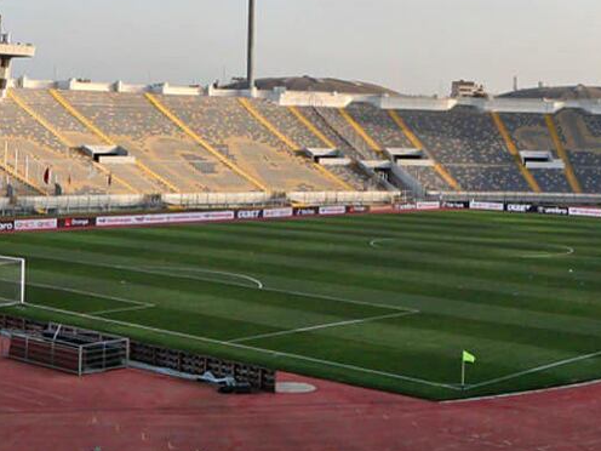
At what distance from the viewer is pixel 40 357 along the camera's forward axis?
3565 centimetres

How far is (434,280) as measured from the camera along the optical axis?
53.4 metres

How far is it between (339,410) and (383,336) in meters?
9.94

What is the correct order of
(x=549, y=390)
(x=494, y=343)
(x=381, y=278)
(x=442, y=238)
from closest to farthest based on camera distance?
(x=549, y=390) → (x=494, y=343) → (x=381, y=278) → (x=442, y=238)

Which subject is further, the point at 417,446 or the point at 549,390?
the point at 549,390

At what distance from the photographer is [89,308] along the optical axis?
150 feet

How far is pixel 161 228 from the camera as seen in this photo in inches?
3098

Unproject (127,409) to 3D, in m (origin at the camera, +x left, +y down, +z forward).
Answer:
(4.30, 4.58, 30.56)

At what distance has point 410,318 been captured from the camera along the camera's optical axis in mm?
43595

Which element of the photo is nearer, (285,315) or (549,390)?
(549,390)

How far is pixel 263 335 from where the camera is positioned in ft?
132

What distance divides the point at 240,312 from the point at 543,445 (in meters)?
19.2

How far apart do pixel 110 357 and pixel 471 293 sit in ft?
61.8

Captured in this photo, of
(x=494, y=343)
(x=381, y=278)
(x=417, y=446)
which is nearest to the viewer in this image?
(x=417, y=446)

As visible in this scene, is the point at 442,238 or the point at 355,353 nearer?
the point at 355,353

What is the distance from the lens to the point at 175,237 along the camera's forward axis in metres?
72.8

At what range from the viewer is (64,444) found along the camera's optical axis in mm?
27213

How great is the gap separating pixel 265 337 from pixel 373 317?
18.2 ft

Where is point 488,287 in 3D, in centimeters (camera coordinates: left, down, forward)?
(-798, 264, 5140)

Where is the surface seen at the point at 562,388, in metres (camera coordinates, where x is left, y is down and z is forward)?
(-7.17, 4.45, 32.98)

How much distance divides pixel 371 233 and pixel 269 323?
34887mm

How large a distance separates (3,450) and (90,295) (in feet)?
73.5

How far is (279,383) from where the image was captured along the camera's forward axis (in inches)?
1309
